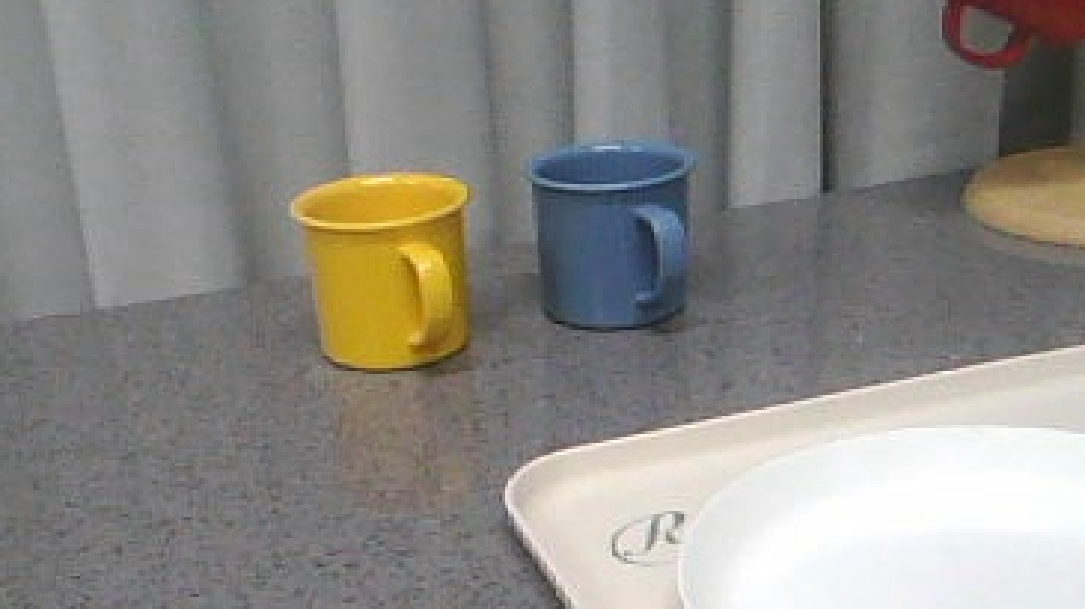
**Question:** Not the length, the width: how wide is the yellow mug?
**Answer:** 0.065 meters.

